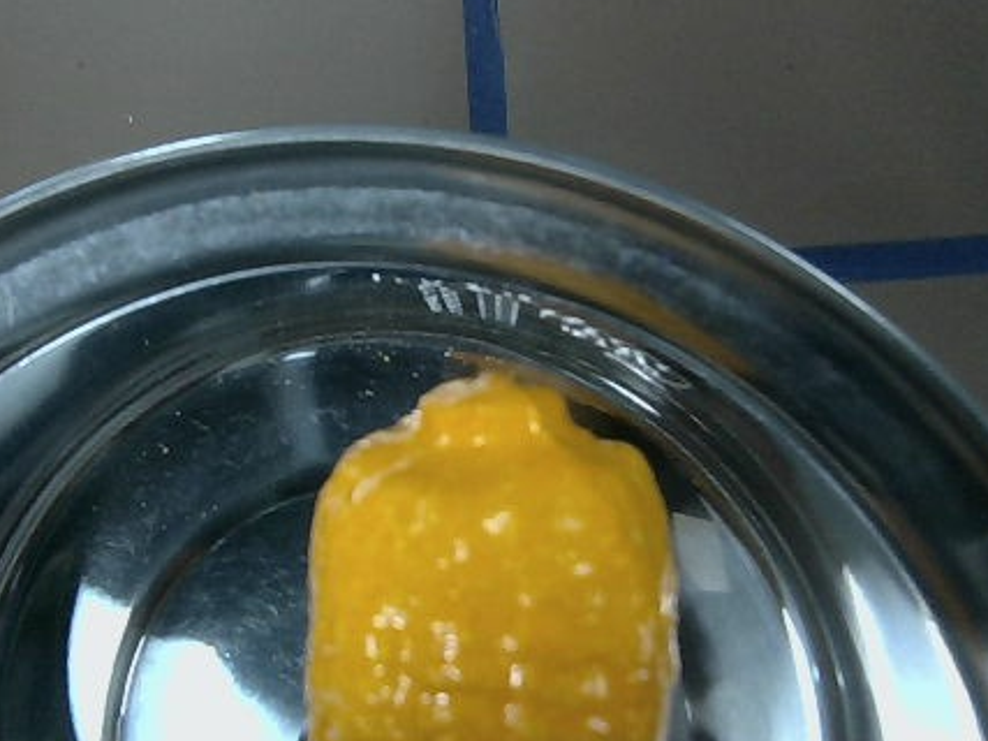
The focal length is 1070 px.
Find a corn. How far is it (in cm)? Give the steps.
Pixel: (494, 647)
Endpoints: (308, 650), (674, 650)
Apparent span = 674 - 308 = 366 px
Actual span ≈ 4.3 cm
Depth = focal length × actual span / apparent span = 1070 × 4.3 / 366 = 12.6 cm
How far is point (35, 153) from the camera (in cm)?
29.9
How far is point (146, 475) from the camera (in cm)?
24.0
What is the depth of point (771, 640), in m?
0.229
